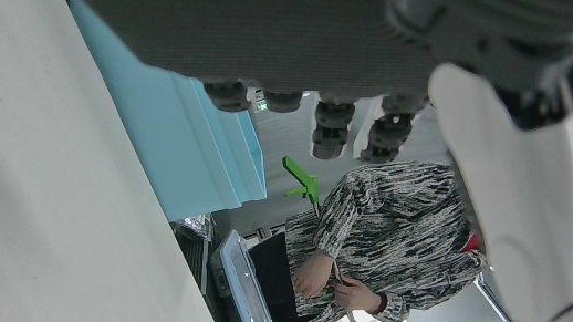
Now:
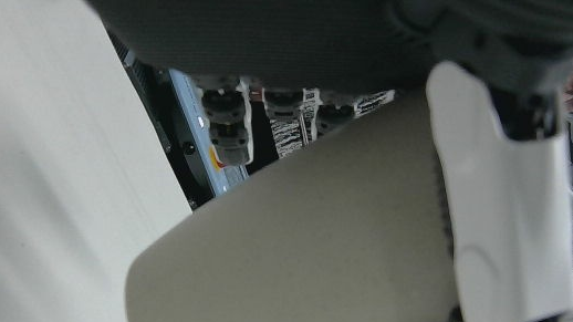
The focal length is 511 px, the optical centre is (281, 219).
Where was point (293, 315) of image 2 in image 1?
out of view
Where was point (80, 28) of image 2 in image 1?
[192, 308]
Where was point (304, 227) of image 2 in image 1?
out of view
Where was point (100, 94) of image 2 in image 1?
out of view
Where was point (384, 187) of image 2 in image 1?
out of view
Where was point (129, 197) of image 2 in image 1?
out of view
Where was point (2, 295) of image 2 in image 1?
out of view
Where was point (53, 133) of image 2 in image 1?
out of view
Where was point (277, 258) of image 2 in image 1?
out of view
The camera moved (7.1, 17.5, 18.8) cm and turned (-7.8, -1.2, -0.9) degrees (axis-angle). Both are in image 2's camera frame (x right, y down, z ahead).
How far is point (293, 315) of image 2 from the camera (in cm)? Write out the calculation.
Same point in image 1: out of view, so can't triangulate
Depth ≈ 11.3 cm
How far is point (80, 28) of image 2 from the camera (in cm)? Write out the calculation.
Same point in image 1: (192, 308)
Lens distortion: small
Without the rotation = (192, 308) rotated by (7.8, 1.2, 0.9) degrees = (203, 236)
Disparity in y = 236 − 28 = 208 px
Pixels from centre = 236 − 219 = 17 px
Depth = (focal length × move down − pixels from centre × move ahead) / disparity = (511 × 17.5 − 17 × 18.8) / 208 = (8942.5 − 319.6) / 208 = 8622.9 / 208 = 41.5 cm
